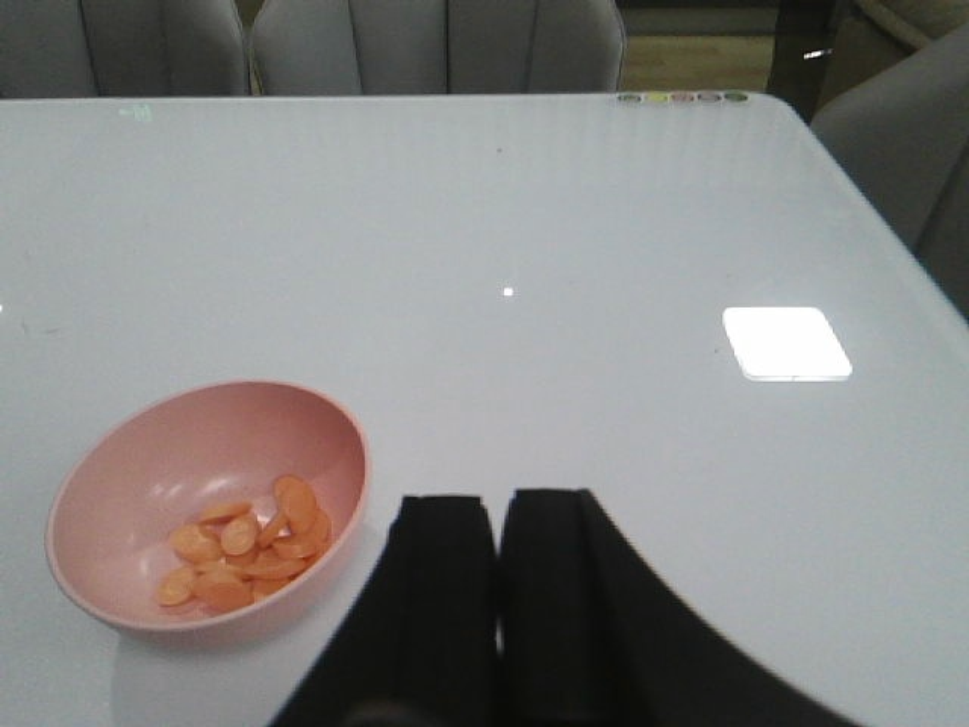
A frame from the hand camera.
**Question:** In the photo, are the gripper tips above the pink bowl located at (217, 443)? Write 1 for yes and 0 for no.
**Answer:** 0

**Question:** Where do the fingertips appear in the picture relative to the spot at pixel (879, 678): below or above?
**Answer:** above

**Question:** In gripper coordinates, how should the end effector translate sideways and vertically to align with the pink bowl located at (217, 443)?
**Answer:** left: 13.5 cm, down: 10.4 cm

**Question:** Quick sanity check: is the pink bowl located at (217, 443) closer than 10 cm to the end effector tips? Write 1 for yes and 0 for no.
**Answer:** 0

